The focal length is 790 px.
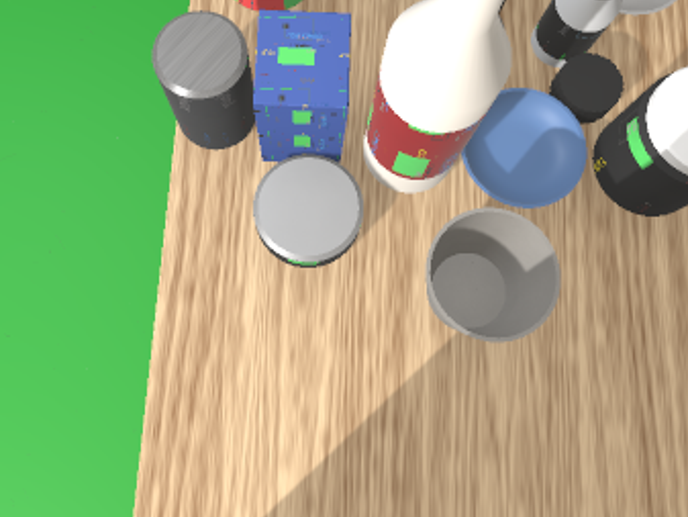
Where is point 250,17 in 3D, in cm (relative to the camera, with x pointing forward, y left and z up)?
(66.2, 8.1, 20.8)

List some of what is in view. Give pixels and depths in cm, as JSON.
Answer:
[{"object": "bottle", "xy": [444, 64], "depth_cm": 42.9}, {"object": "cup", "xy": [493, 274], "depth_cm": 63.0}, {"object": "jar", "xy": [682, 139], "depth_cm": 53.8}]

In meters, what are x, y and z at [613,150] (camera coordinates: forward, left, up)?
(0.604, -0.205, 0.083)

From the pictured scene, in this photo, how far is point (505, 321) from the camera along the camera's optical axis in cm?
59.5

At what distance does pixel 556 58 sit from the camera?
0.652 metres

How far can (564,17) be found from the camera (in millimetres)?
597

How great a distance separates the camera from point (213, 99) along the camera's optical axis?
1.736ft

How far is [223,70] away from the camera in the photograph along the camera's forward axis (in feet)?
1.718

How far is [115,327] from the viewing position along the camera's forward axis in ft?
4.172

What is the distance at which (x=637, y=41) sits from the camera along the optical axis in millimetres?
676

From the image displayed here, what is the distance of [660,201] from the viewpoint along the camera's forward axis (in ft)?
1.968
